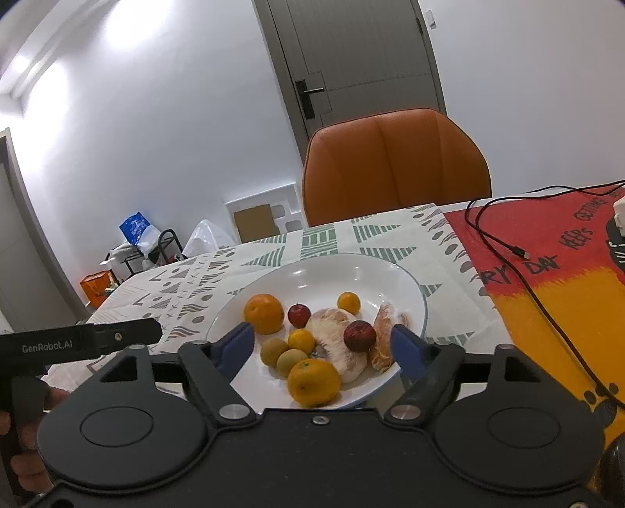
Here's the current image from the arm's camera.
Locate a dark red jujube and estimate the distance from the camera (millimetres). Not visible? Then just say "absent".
(x=359, y=335), 219 millimeters
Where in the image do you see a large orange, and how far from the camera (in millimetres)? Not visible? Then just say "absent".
(x=314, y=381), 195 millimeters
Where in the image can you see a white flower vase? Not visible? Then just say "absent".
absent
